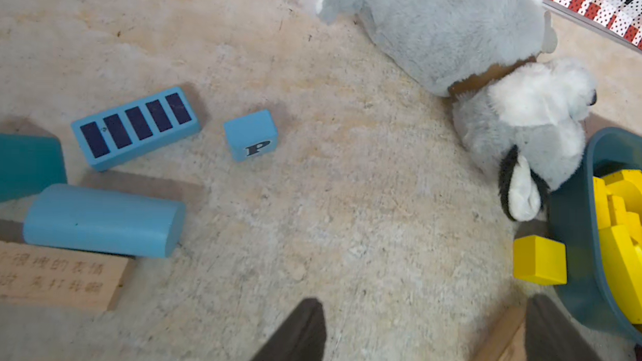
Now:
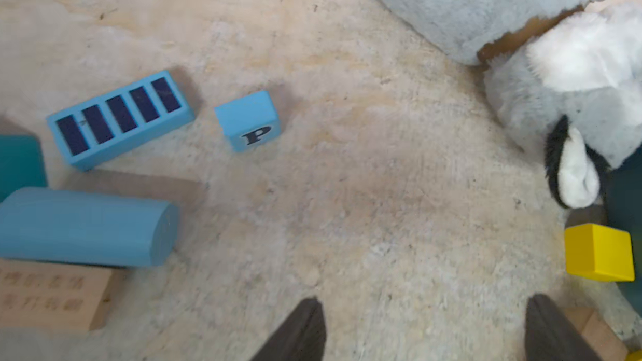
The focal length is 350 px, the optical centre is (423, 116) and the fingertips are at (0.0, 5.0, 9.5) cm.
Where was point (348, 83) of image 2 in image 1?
[336, 105]
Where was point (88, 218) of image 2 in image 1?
[112, 212]
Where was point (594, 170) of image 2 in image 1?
[536, 190]
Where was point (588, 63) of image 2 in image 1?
[534, 105]
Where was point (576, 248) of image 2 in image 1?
[522, 256]
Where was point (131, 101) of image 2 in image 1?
[148, 113]
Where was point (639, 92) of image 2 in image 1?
[574, 130]
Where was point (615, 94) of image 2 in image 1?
[555, 131]
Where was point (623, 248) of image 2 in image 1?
[558, 256]
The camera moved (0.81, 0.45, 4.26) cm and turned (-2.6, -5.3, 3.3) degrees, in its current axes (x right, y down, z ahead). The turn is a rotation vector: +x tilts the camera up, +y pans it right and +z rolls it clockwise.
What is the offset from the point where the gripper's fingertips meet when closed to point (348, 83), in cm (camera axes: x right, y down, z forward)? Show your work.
Match in image 1: (336, 105)
Lens distortion: small
Without the rotation = (336, 105) rotated by (2.6, 5.3, -3.3) degrees = (369, 93)
Shift in x = 369 - 348 = 21 px
Pixels from centre = 369 - 423 = -54 px
Depth = (focal length · move right - pixels from centre · move ahead) / shift = (350 · 0.81 - (-54) · 4.26) / 21 = (283.5 - (-230.04)) / 21 = 513.54 / 21 = 24.5 cm
Right of the camera = (x - centre x) · depth / focal length = (348 - 423) · 24.5 / 350 = -5.2 cm
Down from the camera = (y - centre y) · depth / focal length = (83 - 116) · 24.5 / 350 = -2.3 cm
From the fingertips = (right, down, depth) - fingertips = (-5.2, -2.3, 24.5) - (0.0, 5.0, 9.5) = (-5.2, -7.3, 15.0) cm
Between the fingers? no
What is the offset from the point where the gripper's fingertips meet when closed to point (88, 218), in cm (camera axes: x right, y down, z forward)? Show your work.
Match in image 1: (112, 212)
Lens distortion: small
Without the rotation = (112, 212) rotated by (2.6, 5.3, -3.3) degrees = (174, 204)
Shift in x = 174 - 88 = 86 px
Pixels from centre = 174 - 423 = -249 px
Depth = (focal length · move right - pixels from centre · move ahead) / shift = (350 · 0.81 - (-249) · 4.26) / 86 = (283.5 - (-1060.74)) / 86 = 1344.24 / 86 = 15.6 cm
Right of the camera ≈ -15.0 cm
Down from the camera ≈ 4.3 cm
From the fingertips = (right, down, depth) - fingertips = (-15.0, 4.3, 15.6) - (0.0, 5.0, 9.5) = (-15.0, -0.7, 6.1) cm
Between the fingers? no
